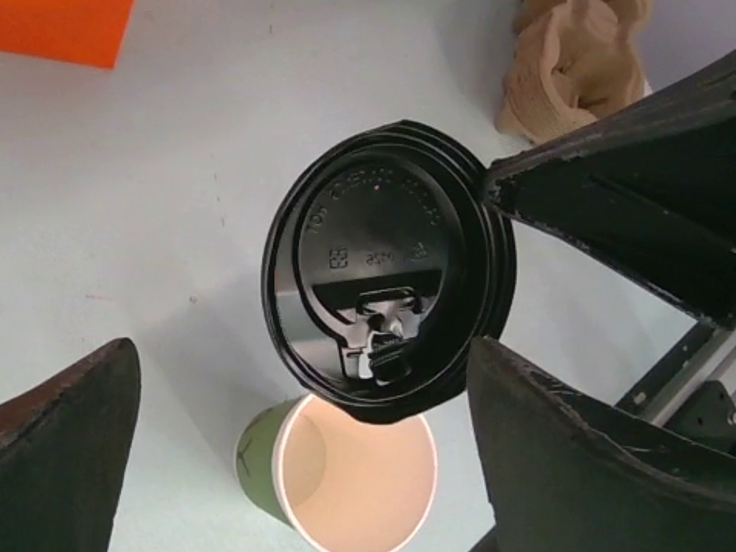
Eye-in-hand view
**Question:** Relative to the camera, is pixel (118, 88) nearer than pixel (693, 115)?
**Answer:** no

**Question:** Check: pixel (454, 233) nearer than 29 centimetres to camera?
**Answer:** yes

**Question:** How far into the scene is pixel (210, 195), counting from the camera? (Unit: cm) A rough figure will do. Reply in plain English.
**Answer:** 43 centimetres.

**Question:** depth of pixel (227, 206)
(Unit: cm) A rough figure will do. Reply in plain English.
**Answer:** Approximately 43 centimetres.

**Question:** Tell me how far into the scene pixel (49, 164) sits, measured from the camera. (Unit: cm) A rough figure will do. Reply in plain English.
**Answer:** Close to 38 centimetres.

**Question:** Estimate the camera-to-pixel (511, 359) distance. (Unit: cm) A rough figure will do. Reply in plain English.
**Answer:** The depth is 13 centimetres.

